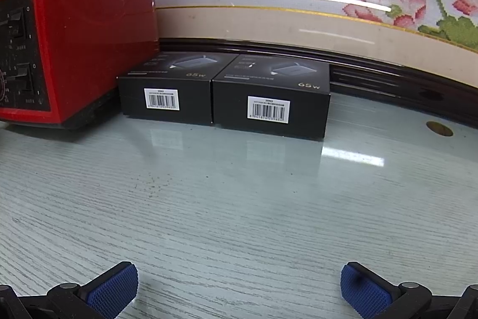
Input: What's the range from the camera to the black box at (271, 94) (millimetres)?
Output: roughly 255 mm
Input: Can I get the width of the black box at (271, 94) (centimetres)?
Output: roughly 10.1 cm
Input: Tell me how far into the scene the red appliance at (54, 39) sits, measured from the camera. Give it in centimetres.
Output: roughly 20.7 cm
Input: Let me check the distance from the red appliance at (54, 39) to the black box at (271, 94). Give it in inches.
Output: roughly 7.6 in
